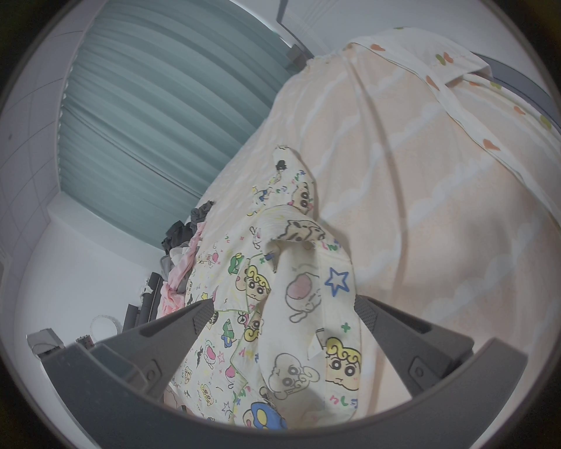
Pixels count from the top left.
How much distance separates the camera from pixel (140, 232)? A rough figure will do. 1892 millimetres
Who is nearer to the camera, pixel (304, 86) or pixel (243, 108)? pixel (304, 86)
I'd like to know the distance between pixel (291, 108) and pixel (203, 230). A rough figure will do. 628 millimetres
